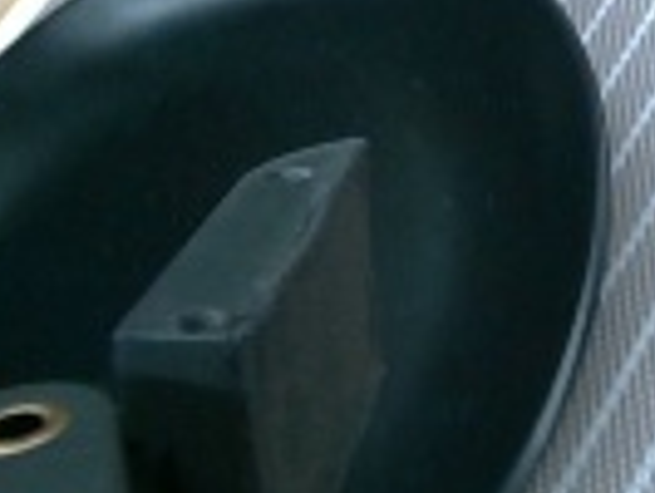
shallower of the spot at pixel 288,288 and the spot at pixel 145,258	spot at pixel 288,288
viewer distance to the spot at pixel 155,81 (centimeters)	30
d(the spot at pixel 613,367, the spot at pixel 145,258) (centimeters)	13
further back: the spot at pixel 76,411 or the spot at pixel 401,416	spot at pixel 401,416
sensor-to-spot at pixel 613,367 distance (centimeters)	20
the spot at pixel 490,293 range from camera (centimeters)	21
